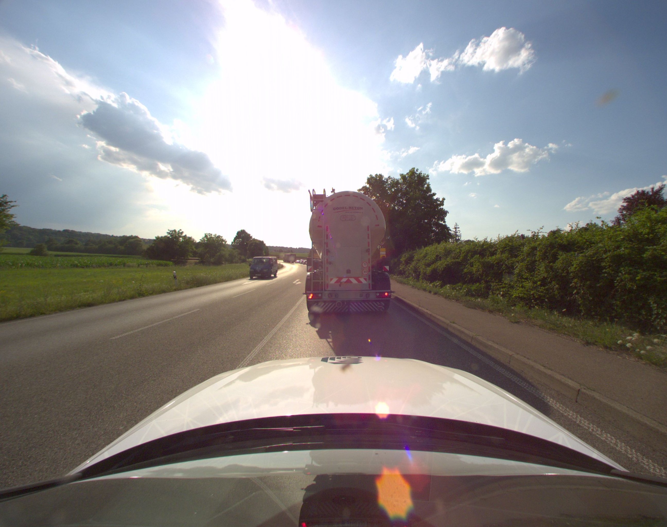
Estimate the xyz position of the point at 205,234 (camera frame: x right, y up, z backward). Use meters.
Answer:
(-40.99, 8.30, -77.08)

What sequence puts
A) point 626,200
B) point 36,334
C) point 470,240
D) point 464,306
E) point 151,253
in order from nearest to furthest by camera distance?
point 36,334
point 464,306
point 470,240
point 626,200
point 151,253

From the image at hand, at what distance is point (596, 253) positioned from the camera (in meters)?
5.37

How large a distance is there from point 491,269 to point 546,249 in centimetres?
207

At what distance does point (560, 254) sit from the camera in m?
6.29

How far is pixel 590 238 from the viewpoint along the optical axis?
6.26 m

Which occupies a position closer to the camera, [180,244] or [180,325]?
[180,325]

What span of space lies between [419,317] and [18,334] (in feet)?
30.4

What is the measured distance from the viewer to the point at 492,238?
10876 mm

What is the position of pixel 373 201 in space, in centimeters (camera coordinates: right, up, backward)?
(111, 189, -792)

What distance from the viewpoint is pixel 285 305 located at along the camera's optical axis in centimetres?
894

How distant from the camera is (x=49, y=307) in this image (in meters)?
7.80

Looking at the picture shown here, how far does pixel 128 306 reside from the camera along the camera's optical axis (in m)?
8.93

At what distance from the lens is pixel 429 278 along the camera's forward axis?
44.1ft

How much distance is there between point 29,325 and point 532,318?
12042mm

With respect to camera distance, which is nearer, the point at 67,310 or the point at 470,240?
the point at 67,310

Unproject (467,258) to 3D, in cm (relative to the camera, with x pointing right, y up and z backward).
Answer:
(564, 13, -1084)

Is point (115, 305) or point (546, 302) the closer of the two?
point (546, 302)

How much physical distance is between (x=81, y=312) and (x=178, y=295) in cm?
449

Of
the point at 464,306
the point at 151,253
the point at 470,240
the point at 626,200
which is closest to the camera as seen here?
the point at 464,306

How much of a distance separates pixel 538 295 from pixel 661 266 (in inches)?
87.4

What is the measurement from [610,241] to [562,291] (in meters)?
1.42

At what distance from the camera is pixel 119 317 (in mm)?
7001
